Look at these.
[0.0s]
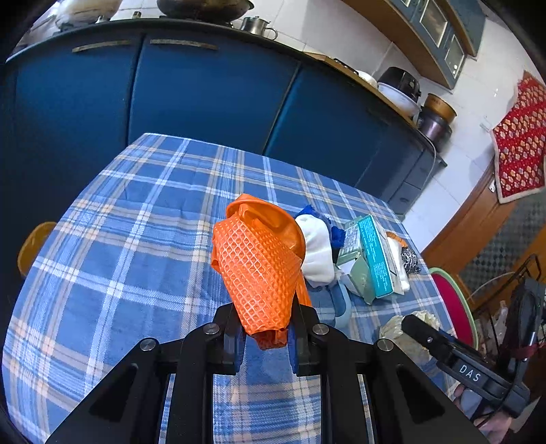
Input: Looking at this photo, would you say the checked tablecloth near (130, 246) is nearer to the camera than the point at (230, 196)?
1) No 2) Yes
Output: 2)
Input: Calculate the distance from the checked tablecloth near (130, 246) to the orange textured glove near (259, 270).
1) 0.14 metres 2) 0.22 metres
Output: 1)
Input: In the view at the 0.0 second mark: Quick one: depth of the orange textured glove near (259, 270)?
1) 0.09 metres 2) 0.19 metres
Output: 1)
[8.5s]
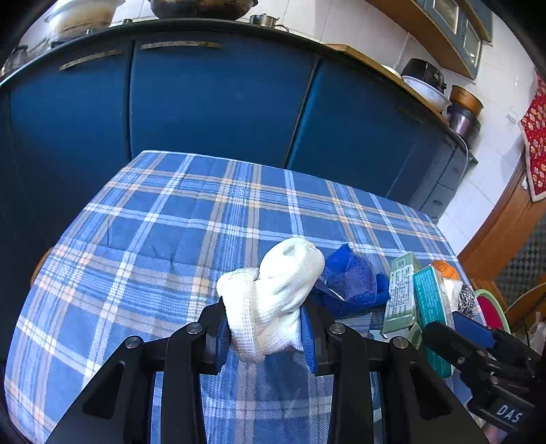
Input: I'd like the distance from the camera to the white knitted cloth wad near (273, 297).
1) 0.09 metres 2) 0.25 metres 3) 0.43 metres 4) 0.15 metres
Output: 1)
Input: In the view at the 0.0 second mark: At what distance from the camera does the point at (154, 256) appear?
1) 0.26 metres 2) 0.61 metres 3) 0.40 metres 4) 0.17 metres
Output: 4)
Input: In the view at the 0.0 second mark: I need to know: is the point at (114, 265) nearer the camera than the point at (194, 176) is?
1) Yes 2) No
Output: 1)
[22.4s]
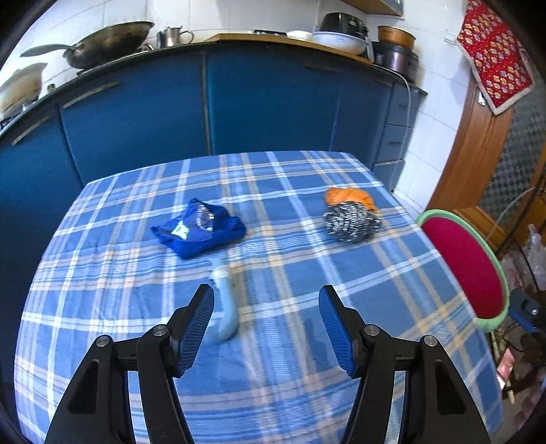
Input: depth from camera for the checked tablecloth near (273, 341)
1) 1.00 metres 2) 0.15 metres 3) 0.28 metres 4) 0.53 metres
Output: 2)
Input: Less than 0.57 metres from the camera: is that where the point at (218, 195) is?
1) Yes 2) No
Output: 1)
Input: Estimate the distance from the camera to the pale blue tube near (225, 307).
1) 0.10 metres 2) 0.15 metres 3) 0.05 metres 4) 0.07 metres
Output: 2)
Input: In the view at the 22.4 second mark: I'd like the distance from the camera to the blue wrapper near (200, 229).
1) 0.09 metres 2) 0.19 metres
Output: 2)
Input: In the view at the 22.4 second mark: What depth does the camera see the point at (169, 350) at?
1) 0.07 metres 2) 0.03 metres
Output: 1)
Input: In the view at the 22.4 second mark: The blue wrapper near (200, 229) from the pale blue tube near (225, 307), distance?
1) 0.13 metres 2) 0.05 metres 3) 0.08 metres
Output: 3)
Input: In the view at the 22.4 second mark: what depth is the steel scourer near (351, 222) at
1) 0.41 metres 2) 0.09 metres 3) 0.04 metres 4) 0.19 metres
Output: 4)
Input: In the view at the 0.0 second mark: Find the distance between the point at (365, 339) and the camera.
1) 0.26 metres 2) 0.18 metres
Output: 2)
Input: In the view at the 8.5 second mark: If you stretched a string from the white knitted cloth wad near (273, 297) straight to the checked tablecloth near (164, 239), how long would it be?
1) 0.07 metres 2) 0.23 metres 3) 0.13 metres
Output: 3)
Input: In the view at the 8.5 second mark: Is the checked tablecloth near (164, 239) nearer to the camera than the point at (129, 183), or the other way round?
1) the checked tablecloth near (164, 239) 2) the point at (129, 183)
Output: 1)
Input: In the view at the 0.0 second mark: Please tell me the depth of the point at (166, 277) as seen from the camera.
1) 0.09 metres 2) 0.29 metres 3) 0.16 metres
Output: 3)
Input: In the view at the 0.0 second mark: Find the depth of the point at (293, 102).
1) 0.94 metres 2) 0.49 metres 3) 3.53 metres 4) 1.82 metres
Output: 2)
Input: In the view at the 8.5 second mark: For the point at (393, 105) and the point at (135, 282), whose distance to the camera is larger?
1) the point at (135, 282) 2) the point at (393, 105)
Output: 2)
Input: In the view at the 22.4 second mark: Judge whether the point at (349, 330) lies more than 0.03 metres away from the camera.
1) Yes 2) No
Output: 1)
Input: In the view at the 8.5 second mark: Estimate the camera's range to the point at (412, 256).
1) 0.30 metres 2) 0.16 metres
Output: 2)
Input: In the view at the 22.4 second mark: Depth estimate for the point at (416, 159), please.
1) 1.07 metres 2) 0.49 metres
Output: 1)
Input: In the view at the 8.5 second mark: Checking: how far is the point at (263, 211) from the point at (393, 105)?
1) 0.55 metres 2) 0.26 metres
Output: 1)
